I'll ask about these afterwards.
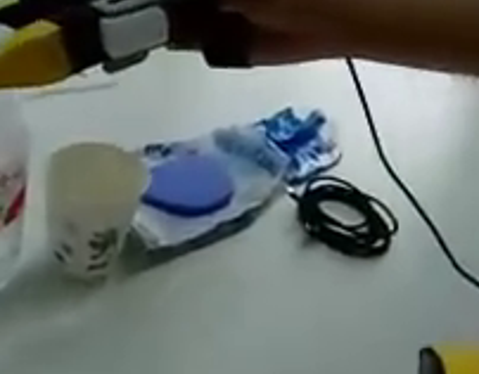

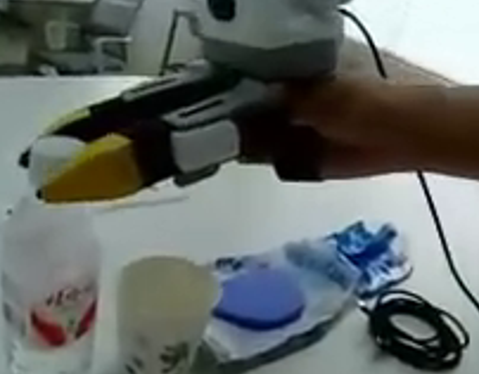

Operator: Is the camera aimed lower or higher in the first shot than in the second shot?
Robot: lower
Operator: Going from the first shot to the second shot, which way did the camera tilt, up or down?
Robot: up
